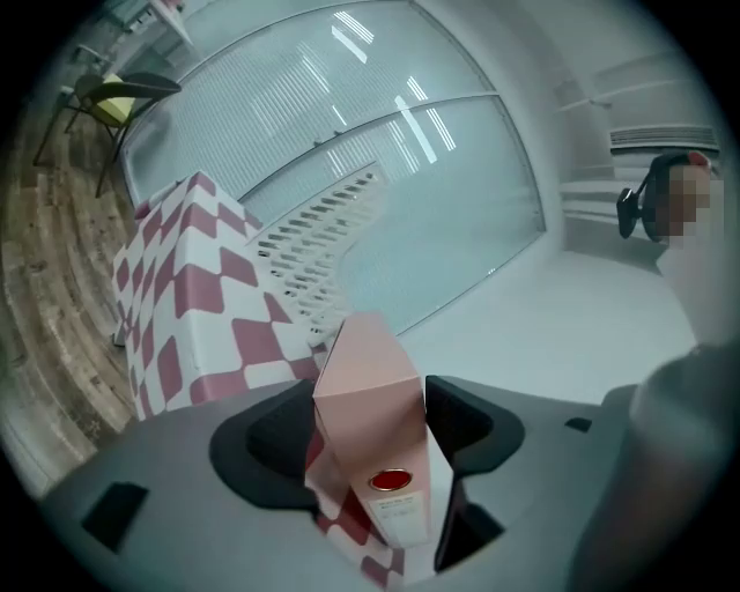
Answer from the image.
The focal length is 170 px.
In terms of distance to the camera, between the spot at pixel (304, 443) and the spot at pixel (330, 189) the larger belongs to the spot at pixel (330, 189).
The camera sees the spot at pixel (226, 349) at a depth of 0.16 meters.
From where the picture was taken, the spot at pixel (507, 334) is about 0.88 meters away.
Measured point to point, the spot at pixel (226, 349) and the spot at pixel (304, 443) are 0.16 meters apart.
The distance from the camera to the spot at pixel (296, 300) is 0.33 meters.
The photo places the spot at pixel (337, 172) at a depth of 0.71 meters.
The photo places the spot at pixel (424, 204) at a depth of 0.83 meters.
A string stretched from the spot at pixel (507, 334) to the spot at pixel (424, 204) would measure 0.89 meters.
